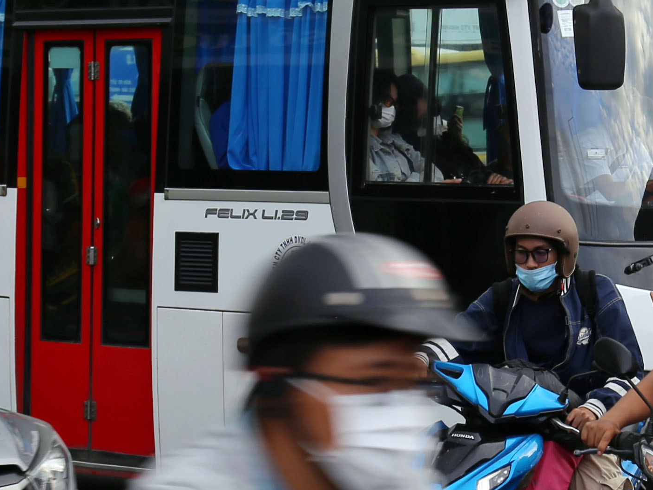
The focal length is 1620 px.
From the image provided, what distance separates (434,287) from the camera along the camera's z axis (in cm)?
212

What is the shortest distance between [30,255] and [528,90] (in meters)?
2.92

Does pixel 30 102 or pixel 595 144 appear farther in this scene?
pixel 30 102

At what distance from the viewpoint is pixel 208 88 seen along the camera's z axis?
8.44m

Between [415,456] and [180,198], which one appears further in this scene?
[180,198]

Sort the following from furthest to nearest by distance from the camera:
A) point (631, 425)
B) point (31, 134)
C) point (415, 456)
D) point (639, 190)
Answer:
point (31, 134) → point (639, 190) → point (631, 425) → point (415, 456)

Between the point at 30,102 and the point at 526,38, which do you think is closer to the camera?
the point at 526,38

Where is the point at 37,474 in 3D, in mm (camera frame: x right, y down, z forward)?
(-838, 668, 4750)

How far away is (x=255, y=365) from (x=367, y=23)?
19.7 ft

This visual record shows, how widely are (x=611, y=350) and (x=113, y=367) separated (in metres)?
4.23

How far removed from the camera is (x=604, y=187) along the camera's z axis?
7.41 meters

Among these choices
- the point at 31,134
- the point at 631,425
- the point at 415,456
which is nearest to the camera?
the point at 415,456

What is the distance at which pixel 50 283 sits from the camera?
28.5ft

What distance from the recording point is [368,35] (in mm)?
8002

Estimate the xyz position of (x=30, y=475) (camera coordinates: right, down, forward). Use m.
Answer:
(-0.85, 0.66, 4.67)

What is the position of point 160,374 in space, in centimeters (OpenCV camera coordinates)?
(-85, 67, 836)

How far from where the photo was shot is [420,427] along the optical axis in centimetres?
217

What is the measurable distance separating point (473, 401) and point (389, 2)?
129 inches

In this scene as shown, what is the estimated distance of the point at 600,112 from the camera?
7510 mm

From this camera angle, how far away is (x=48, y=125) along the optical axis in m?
8.82

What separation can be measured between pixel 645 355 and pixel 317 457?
529 centimetres

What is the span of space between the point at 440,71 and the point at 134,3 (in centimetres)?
181

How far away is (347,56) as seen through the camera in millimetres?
8016
